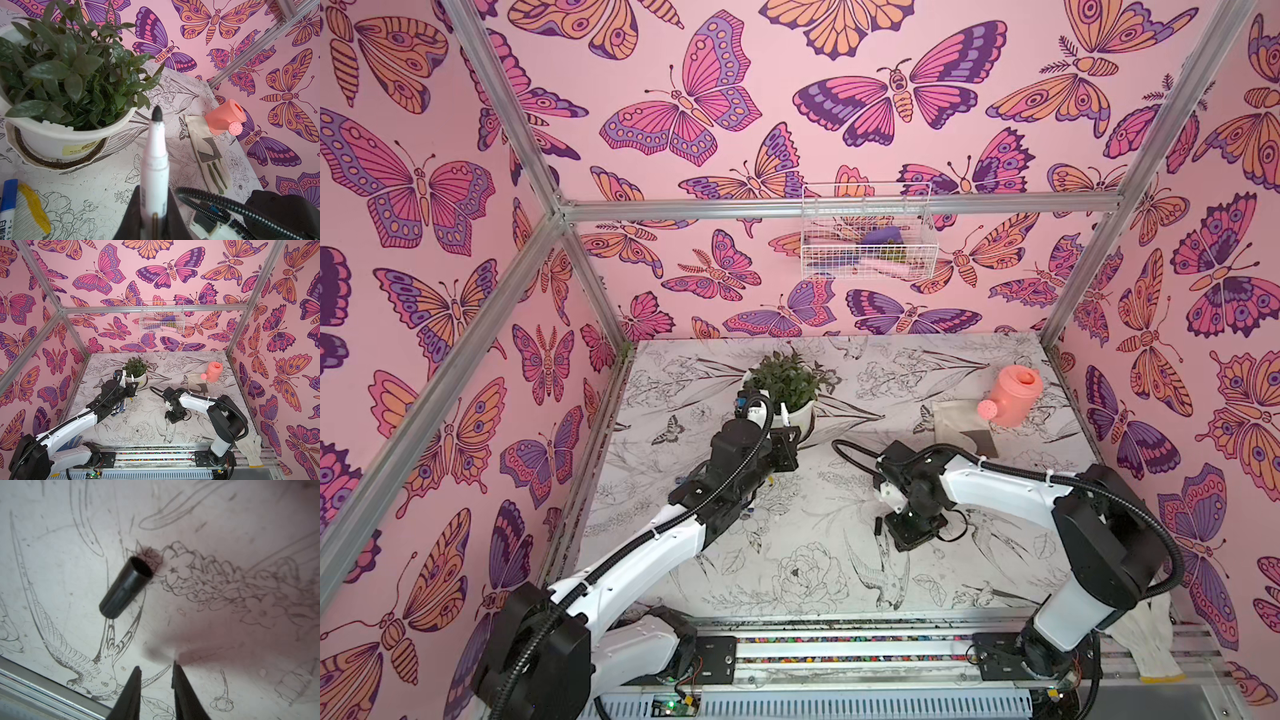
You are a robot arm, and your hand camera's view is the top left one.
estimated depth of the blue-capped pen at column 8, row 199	16 centimeters.
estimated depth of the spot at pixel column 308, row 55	54 centimeters.
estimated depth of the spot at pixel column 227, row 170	50 centimeters.
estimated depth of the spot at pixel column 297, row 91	56 centimeters.
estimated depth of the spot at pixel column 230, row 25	55 centimeters.
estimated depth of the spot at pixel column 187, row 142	45 centimeters.
